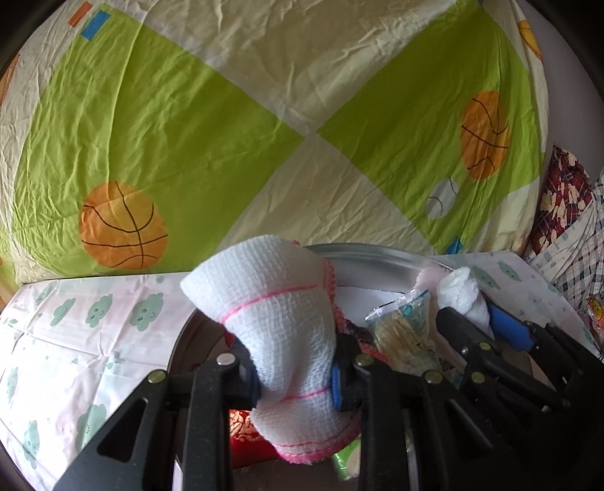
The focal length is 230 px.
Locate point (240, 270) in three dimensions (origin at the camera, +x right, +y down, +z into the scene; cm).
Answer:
(-2.1, 0.5, 8.6)

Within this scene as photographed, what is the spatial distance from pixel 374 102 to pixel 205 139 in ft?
0.627

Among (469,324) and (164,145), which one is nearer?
(469,324)

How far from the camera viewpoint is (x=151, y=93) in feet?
0.504

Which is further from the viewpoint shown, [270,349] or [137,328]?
[137,328]

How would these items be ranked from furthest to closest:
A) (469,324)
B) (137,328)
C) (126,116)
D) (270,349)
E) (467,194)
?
(467,194) → (137,328) → (126,116) → (469,324) → (270,349)

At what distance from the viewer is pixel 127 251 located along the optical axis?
0.261 metres

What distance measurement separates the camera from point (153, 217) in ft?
0.785

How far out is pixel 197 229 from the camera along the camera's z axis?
27.1cm

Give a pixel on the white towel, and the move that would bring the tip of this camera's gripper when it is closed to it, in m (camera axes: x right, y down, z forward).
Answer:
(459,291), offset (0.104, -0.014, -0.012)

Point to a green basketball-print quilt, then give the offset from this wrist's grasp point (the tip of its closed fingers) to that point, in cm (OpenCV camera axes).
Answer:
[189,132], offset (-10.6, -16.1, 5.9)

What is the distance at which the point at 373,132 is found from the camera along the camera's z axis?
236 mm

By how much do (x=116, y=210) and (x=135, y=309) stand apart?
12.9cm

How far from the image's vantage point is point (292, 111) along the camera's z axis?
20.1 centimetres

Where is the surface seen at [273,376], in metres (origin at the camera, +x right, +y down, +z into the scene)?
(-0.008, 0.043, 0.076)

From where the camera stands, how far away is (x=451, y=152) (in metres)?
0.254

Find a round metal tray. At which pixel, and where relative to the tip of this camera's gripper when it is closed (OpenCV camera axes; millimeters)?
(378,261), offset (92, -32, 113)

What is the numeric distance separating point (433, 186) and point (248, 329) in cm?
32.6

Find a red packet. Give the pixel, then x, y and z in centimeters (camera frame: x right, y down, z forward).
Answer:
[245, 431], at (-2.6, 9.0, 9.3)

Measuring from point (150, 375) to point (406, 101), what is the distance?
33.9 cm

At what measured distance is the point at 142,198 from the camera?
217mm
